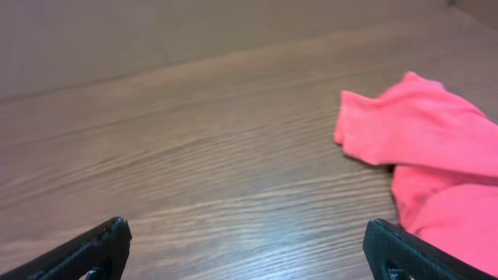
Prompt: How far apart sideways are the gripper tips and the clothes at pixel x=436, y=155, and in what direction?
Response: 21.6 cm to the right

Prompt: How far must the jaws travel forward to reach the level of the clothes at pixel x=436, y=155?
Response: 18.3 cm

